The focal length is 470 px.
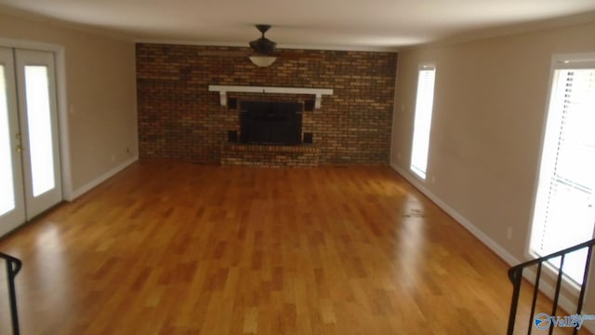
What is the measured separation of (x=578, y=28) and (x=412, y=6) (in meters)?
1.38

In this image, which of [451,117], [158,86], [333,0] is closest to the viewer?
[333,0]

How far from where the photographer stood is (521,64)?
449 cm

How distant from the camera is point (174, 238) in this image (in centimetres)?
499

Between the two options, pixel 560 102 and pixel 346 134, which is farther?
pixel 346 134

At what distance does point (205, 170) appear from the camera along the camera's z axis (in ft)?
27.4

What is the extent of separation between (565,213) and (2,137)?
5.31m

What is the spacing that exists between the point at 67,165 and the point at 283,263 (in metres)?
3.42

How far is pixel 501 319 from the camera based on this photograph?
3.53 meters

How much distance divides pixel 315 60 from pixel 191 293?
240 inches

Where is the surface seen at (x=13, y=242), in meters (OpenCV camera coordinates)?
(-2.85, 0.75, 4.71)

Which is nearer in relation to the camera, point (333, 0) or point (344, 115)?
point (333, 0)

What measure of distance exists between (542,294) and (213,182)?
499 cm

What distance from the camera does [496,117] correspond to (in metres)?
4.93

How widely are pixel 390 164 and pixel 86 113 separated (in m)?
5.56

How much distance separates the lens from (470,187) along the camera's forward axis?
5.54 metres

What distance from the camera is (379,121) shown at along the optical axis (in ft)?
30.3

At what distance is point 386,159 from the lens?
9406 millimetres

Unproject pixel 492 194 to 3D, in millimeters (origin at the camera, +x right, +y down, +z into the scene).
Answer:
(2075, 282, 4992)

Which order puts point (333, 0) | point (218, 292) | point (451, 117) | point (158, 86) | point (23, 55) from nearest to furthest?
point (333, 0) < point (218, 292) < point (23, 55) < point (451, 117) < point (158, 86)

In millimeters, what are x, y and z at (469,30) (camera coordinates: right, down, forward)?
(1853, -1473, 5035)

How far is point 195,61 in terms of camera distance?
880 cm

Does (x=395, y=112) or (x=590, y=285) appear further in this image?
(x=395, y=112)
